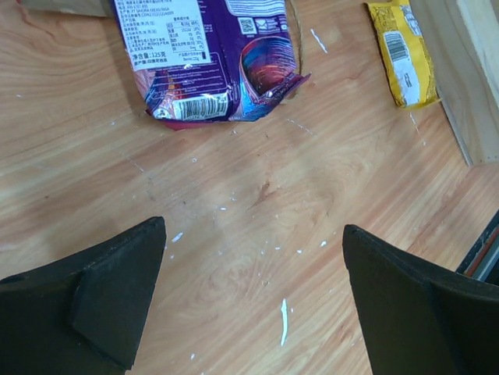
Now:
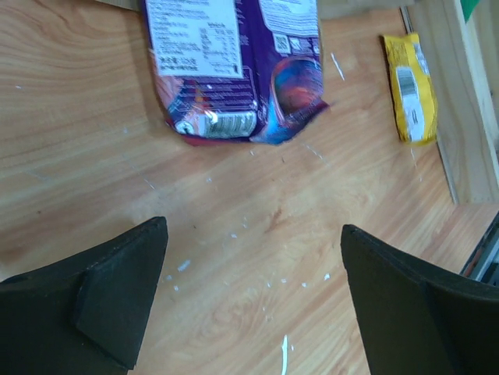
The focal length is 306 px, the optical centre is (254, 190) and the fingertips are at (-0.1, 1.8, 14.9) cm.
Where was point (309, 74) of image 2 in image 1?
[278, 51]
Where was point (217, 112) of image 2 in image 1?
[191, 97]
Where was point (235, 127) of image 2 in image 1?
[209, 109]
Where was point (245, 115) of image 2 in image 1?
[218, 96]
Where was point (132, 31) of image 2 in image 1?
[110, 36]
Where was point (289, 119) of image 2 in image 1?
[266, 95]
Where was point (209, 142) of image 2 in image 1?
[187, 125]
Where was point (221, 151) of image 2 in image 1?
[203, 132]
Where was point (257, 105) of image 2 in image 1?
[228, 85]
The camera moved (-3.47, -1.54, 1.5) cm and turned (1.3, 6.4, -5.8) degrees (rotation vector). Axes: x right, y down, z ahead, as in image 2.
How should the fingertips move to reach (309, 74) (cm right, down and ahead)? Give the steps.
In image 1: (278, 51)
Lens distortion: small
With the camera's turn undone = (278, 51) rotated by (-1.3, -6.4, 5.8) degrees = (257, 61)
Disparity in x = 257 - 309 = -52 px
Pixels from centre = 257 - 254 = 3 px
Depth = (focal length * move right - pixels from centre * move ahead) / disparity = (306 * (-3.47) - 3 * 1.5) / (-52) = (-1061.82 - 4.5) / (-52) = -1066.32 / (-52) = 20.5 cm
Right of the camera = (x - centre x) * depth / focal length = (309 - 254) * 20.5 / 306 = 3.7 cm
Down from the camera = (y - centre y) * depth / focal length = (74 - 190) * 20.5 / 306 = -7.8 cm
From the fingertips = (right, down, depth) - fingertips = (3.7, -7.8, 20.5) - (-0.1, 1.8, 14.9) = (3.8, -9.6, 5.6) cm
If I closed now, would that point be between the fingertips? no
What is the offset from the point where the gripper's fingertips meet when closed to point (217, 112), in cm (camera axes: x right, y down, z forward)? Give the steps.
In image 1: (191, 97)
Lens distortion: small
With the camera's turn undone = (191, 97) rotated by (-1.3, -6.4, 5.8) degrees = (165, 94)
Disparity in x = 165 - 217 = -52 px
Pixels from centre = 165 - 254 = -89 px
Depth = (focal length * move right - pixels from centre * move ahead) / disparity = (306 * (-3.47) - (-89) * 1.5) / (-52) = (-1061.82 - (-133.5)) / (-52) = -928.32 / (-52) = 17.9 cm
Right of the camera = (x - centre x) * depth / focal length = (217 - 254) * 17.9 / 306 = -2.2 cm
Down from the camera = (y - centre y) * depth / focal length = (112 - 190) * 17.9 / 306 = -4.6 cm
From the fingertips = (right, down, depth) - fingertips = (-2.2, -4.6, 17.9) - (-0.1, 1.8, 14.9) = (-2.1, -6.4, 3.0) cm
If I closed now, would that point be between the fingertips? no
